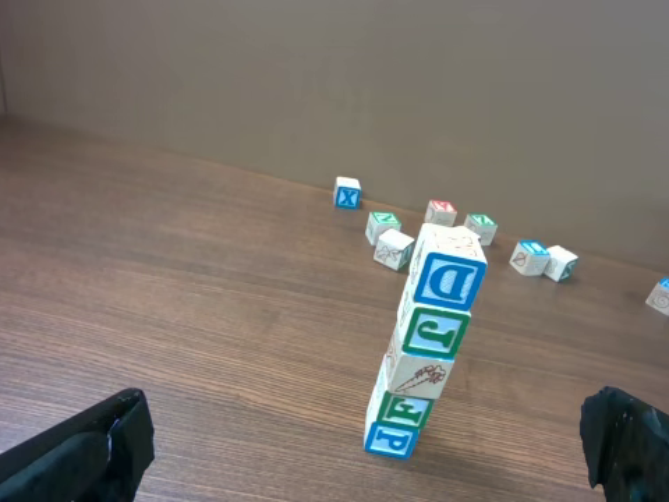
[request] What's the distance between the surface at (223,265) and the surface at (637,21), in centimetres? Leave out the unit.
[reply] 51.2
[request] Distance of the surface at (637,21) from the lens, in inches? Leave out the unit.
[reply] 18.4
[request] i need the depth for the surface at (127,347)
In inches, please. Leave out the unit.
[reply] 12.8
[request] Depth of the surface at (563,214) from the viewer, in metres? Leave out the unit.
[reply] 0.588
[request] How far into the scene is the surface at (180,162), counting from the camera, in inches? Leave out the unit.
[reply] 24.1
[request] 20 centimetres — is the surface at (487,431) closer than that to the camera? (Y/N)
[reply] N
